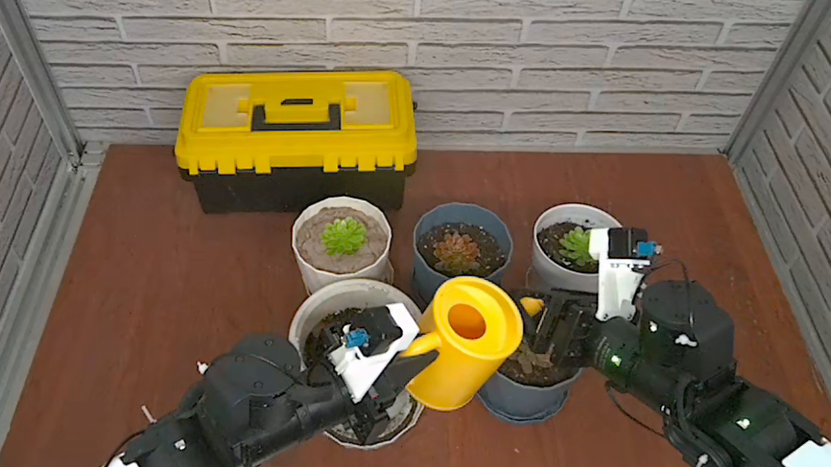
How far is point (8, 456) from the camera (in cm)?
89.3
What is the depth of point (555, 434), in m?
0.907
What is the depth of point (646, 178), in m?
1.216
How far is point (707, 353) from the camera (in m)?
0.552
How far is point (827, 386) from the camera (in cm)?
102.0
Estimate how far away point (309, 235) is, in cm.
98.3
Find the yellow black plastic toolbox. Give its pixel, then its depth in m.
(249, 142), 1.017 m
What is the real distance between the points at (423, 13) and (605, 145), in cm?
43.9
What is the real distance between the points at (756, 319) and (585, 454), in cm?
35.4
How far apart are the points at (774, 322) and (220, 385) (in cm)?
86.8
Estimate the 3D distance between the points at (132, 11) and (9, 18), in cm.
17.7
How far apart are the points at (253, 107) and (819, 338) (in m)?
0.918
